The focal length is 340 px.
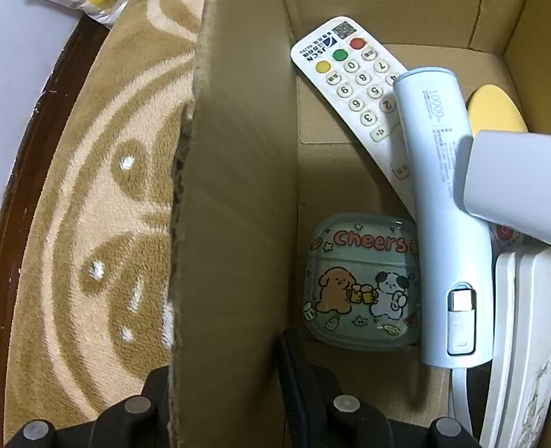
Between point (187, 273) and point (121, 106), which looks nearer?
point (187, 273)

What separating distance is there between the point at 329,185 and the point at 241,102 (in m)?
0.086

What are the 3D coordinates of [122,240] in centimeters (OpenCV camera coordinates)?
(-9.8, 1.0, 20.4)

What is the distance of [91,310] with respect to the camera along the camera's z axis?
19.8 centimetres

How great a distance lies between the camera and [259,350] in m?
0.101

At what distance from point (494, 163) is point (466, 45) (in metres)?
0.120

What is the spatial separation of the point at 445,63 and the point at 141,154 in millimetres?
204

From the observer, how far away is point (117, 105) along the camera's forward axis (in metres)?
0.237

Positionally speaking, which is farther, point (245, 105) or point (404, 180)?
point (404, 180)

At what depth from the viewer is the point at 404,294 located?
0.125 metres

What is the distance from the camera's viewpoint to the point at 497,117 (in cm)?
14.3

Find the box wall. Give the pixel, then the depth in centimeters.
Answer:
(237,224), 8.5 centimeters

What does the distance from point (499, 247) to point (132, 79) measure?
0.884 ft

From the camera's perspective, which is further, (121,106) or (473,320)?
(121,106)

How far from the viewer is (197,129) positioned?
0.065m

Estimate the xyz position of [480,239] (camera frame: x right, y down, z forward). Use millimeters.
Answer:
(69, 4, 99)

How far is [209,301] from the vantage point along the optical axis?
68mm

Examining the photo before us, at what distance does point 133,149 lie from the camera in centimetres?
22.0
